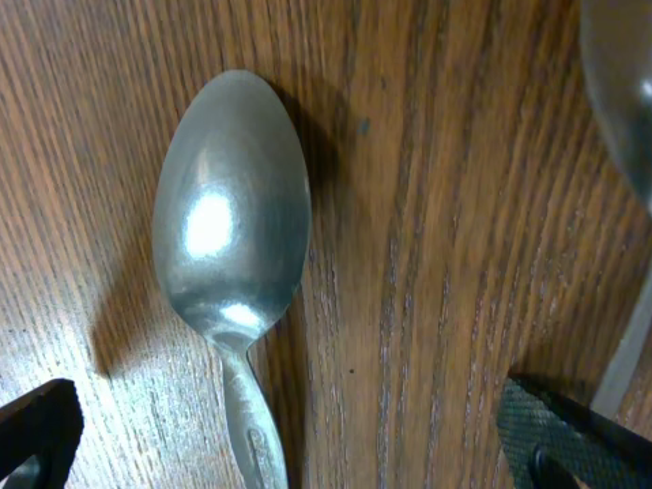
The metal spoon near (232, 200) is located 50 millimeters from the end effector's fingertips.
